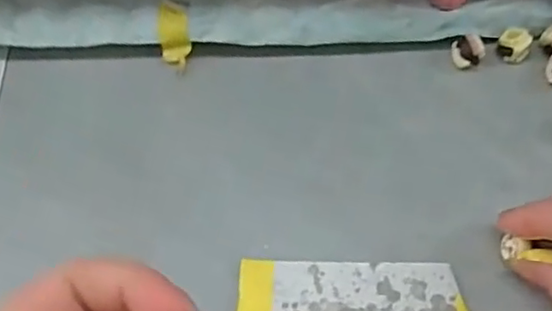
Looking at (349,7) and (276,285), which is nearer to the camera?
(276,285)

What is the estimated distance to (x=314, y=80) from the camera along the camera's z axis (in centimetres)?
30.9

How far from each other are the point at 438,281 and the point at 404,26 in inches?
5.27

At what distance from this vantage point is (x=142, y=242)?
27.3cm

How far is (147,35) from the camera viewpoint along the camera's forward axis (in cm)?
31.7

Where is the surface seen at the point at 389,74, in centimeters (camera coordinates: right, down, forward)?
(5.9, -4.1, 31.2)

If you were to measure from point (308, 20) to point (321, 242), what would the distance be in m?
0.117

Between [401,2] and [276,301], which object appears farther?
[401,2]

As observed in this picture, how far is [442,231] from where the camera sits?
0.893 ft

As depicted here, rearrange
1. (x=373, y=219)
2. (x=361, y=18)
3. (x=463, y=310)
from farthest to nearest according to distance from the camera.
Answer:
(x=361, y=18)
(x=373, y=219)
(x=463, y=310)

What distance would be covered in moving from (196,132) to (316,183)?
64 millimetres

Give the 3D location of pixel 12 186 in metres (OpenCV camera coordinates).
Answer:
(-0.122, 0.015, 0.285)

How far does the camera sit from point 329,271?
26.0 centimetres

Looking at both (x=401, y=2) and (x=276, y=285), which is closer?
(x=276, y=285)

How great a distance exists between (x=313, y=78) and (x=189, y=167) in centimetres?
7.8

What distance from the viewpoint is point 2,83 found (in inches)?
12.32

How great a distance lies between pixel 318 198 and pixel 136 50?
0.121 metres

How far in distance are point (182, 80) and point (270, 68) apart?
0.045m

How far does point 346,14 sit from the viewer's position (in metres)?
0.315

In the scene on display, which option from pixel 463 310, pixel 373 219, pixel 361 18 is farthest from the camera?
pixel 361 18

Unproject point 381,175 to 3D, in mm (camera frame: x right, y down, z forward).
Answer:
(51, 10, 287)

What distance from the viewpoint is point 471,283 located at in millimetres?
257

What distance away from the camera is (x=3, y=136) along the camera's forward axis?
299mm
